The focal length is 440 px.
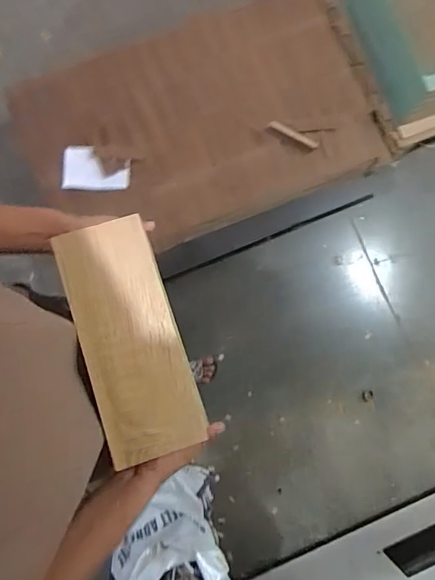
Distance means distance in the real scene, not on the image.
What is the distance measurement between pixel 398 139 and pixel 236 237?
726 mm

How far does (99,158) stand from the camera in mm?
1501

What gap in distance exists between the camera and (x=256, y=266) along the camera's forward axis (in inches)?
68.93

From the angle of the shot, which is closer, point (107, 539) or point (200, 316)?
point (107, 539)

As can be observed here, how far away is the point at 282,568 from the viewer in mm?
1448

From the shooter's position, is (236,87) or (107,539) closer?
(107,539)

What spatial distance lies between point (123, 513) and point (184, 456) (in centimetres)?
9.9

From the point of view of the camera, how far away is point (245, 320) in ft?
5.574

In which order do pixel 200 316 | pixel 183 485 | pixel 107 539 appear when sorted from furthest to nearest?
pixel 200 316 > pixel 183 485 > pixel 107 539

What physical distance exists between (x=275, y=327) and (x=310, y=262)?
11.80 inches

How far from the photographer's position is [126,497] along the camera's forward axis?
0.562 m

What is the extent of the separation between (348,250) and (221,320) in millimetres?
593

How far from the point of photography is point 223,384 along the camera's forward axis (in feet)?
5.459

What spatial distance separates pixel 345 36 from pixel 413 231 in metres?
0.829

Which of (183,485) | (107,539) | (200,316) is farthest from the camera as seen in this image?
(200,316)

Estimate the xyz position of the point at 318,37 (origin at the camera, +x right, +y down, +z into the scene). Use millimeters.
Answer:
(352, -878, 1543)

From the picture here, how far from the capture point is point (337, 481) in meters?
1.636

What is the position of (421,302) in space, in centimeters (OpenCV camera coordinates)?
(83.0, 5.1, 180.9)

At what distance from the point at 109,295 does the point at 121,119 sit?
4.159 ft

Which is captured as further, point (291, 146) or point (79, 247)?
point (291, 146)

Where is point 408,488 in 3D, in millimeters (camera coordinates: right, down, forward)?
(713, 742, 1659)

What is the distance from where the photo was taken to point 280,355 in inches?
66.14

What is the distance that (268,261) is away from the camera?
5.763 ft
